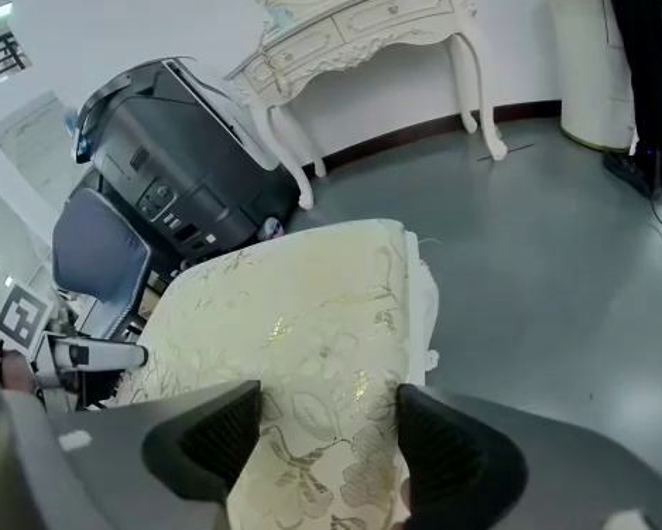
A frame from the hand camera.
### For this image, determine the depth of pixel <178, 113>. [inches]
26.3

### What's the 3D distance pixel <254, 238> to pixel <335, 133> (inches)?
33.0

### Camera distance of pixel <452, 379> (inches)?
15.7

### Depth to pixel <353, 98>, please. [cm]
106.8

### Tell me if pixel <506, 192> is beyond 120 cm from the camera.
No.

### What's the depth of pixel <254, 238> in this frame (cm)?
99.3

